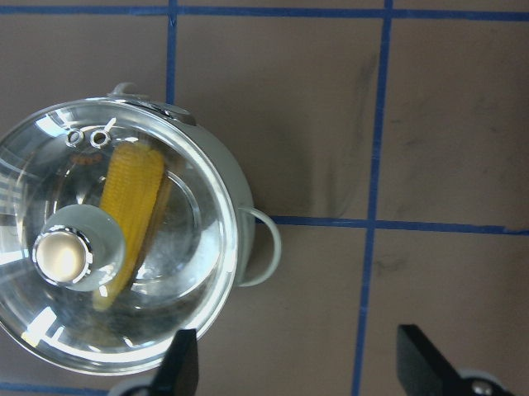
finger-to-pot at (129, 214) gap (m) = 0.255
the corn at (136, 169) L-R distance from jaws (m) = left by 0.135
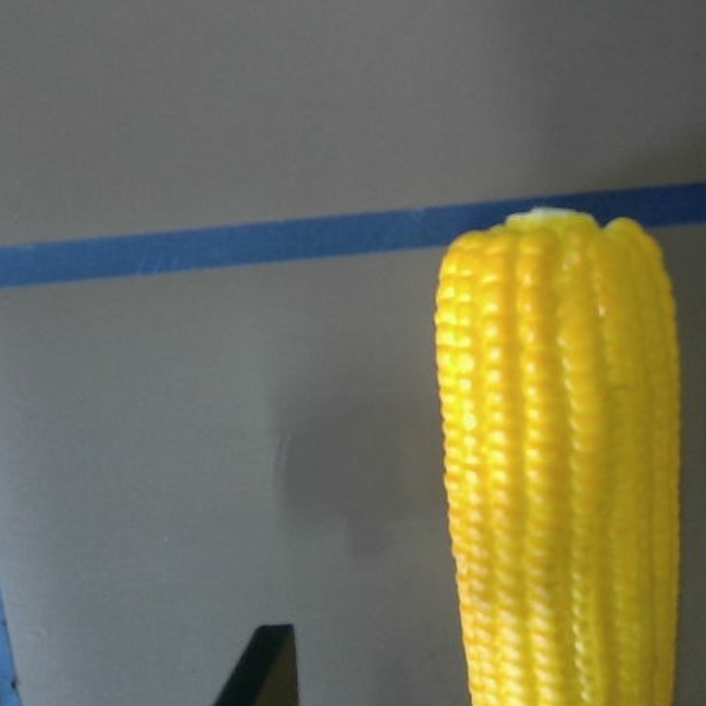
finger-to-corn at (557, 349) gap (m) = 0.067
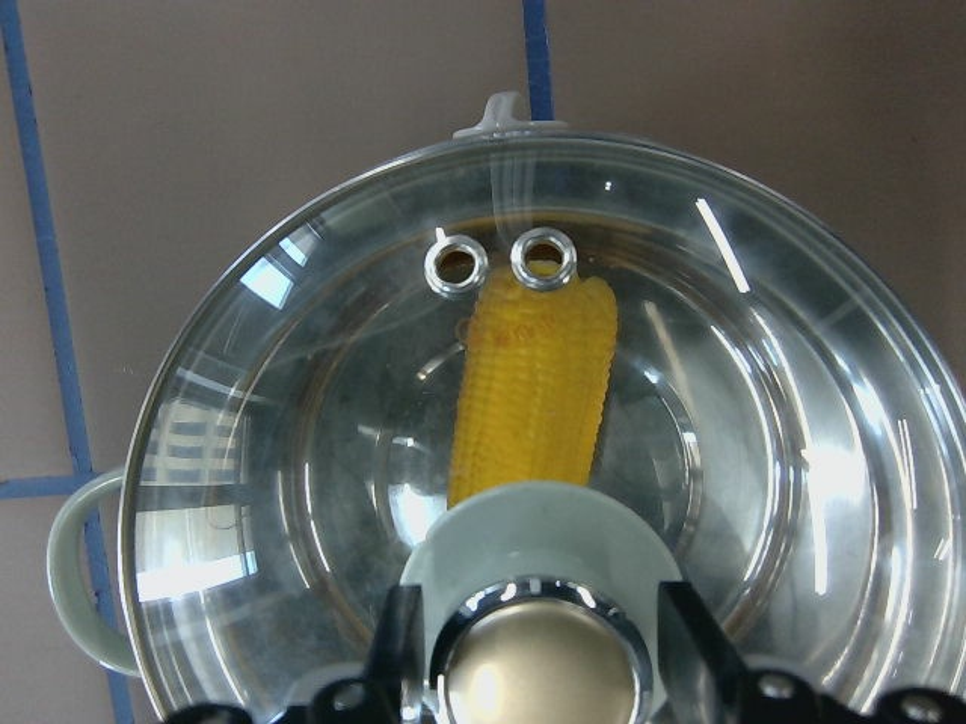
finger-to-corn gap (m) = 0.094
